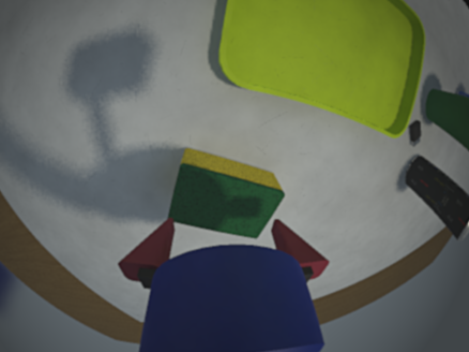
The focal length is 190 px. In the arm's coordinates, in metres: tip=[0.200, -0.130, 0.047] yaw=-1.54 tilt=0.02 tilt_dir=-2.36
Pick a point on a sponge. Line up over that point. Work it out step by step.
Sponge: pixel (224, 195)
Spot straight below the gripper: (222, 201)
Error right in the picture ≈ 0.002 m
Error up in the picture ≈ 0.006 m
Picture right, in the arm's axes = (cos(yaw), sin(yaw)) = (cos(-1.54), sin(-1.54)) = (0.031, -1.000)
Picture up, in the arm's axes = (-sin(yaw), cos(yaw)) = (1.000, 0.031)
Move = error right × picture right + error up × picture up = 0.002 × (0.031, -1.000) + 0.006 × (1.000, 0.031) = (0.006, -0.002) m
New position = tip + move = (0.200, -0.130) + (0.006, -0.002) = (0.206, -0.132) m
Length of the move = √(0.006² + (-0.002)²) = 0.006 m
Already lined up (within 0.02 m)? 0.006 < 0.02, so yes
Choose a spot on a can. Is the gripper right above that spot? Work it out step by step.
Can: pixel (424, 188)
Spot straight below the gripper: (222, 201)
Error right in the picture ≈ 0.272 m
Error up in the picture ≈ 0.022 m
Picture right, in the arm's axes = (cos(yaw), sin(yaw)) = (cos(-1.54), sin(-1.54)) = (0.031, -1.000)
Picture up, in the arm's axes = (-sin(yaw), cos(yaw)) = (1.000, 0.031)
Move = error right × picture right + error up × picture up = 0.272 × (0.031, -1.000) + 0.022 × (1.000, 0.031) = (0.030, -0.271) m
New position = tip + move = (0.200, -0.130) + (0.030, -0.271) = (0.230, -0.401) m
Length of the move = √(0.030² + (-0.271)²) = 0.273 m
Lined up (within 0.02 m)? 0.273 ≥ 0.02, so no
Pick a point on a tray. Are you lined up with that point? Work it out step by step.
Tray: pixel (327, 47)
Spot straight below the gripper: (222, 201)
Error right in the picture ≈ 0.085 m
Error up in the picture ≈ 0.132 m
Picture right, in the arm's axes = (cos(yaw), sin(yaw)) = (cos(-1.54), sin(-1.54)) = (0.031, -1.000)
Picture up, in the arm's axes = (-sin(yaw), cos(yaw)) = (1.000, 0.031)
Move = error right × picture right + error up × picture up = 0.085 × (0.031, -1.000) + 0.132 × (1.000, 0.031) = (0.135, -0.081) m
New position = tip + move = (0.200, -0.130) + (0.135, -0.081) = (0.335, -0.211) m
Length of the move = √(0.135² + (-0.081)²) = 0.157 m
Lined up (within 0.02 m)? 0.157 ≥ 0.02, so no
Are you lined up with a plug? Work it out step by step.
Plug: pixel (414, 132)
Spot straight below the gripper: (222, 201)
Error right in the picture ≈ 0.245 m
Error up in the picture ≈ 0.083 m
Picture right, in the arm's axes = (cos(yaw), sin(yaw)) = (cos(-1.54), sin(-1.54)) = (0.031, -1.000)
Picture up, in the arm's axes = (-sin(yaw), cos(yaw)) = (1.000, 0.031)
Move = error right × picture right + error up × picture up = 0.245 × (0.031, -1.000) + 0.083 × (1.000, 0.031) = (0.091, -0.242) m
New position = tip + move = (0.200, -0.130) + (0.091, -0.242) = (0.291, -0.372) m
Length of the move = √(0.091² + (-0.242)²) = 0.259 m
Lined up (within 0.02 m)? 0.259 ≥ 0.02, so no
